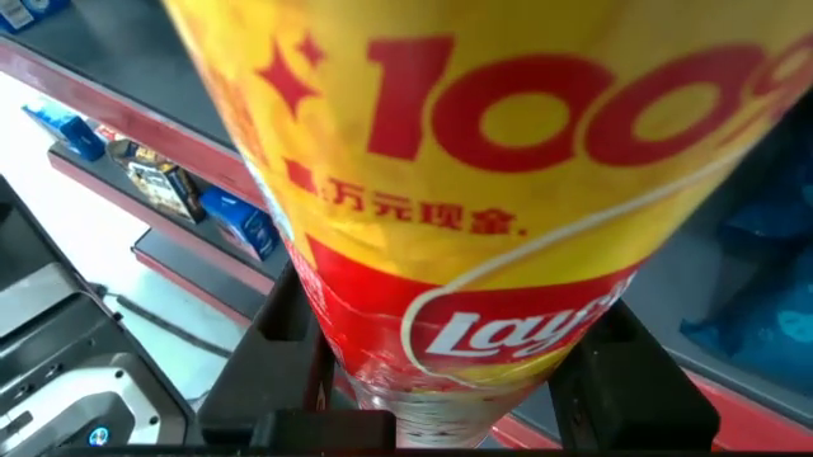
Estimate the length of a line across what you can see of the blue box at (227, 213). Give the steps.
Actual span ≈ 14.9 cm
Edges: (201, 196), (275, 245)
Span in pixels = √((275 - 201)² + (245 - 196)²) = 89 px
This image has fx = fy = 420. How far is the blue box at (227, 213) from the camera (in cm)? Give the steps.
Depth = focal length × actual span / span in pixels = 420 × 14.9 / 89 = 70.3 cm
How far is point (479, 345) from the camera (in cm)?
6.7
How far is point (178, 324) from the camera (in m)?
1.260
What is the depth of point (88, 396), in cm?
37.4
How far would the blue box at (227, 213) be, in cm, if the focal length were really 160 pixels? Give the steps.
Depth = focal length × actual span / span in pixels = 160 × 14.9 / 89 = 26.8 cm
